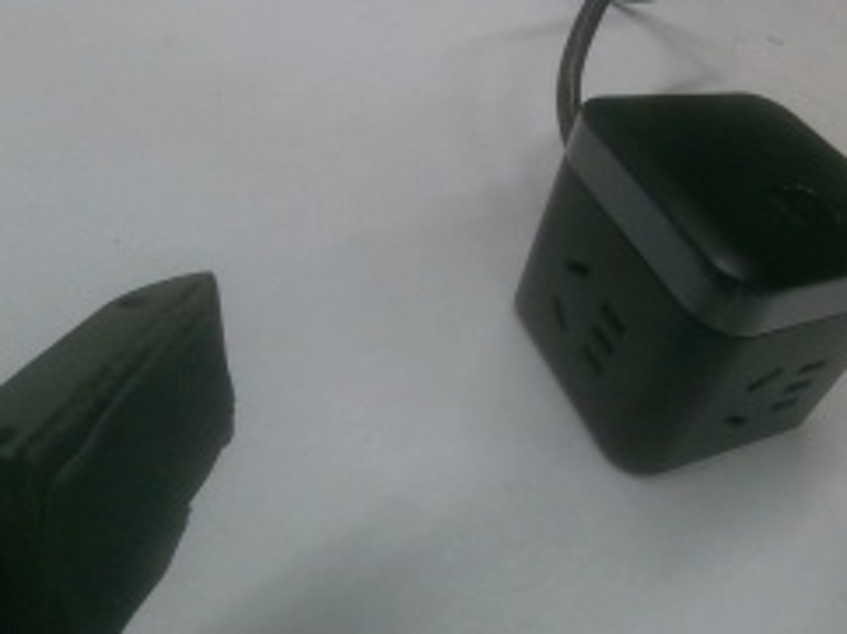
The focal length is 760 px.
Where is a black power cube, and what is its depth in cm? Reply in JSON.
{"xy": [722, 264], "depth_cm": 12.8}
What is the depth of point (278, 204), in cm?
20.4
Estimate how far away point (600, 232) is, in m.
0.15
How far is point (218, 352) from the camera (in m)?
0.09
